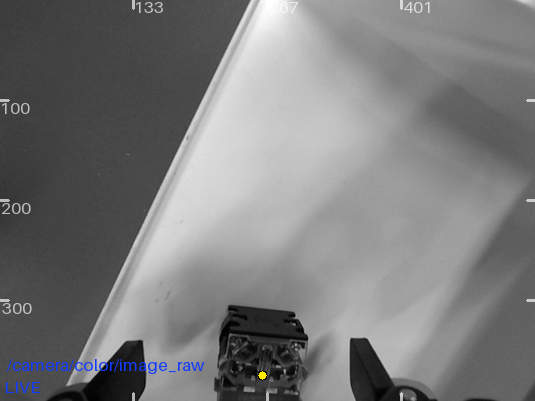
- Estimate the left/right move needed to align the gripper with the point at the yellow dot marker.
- 0.3 inches to the right
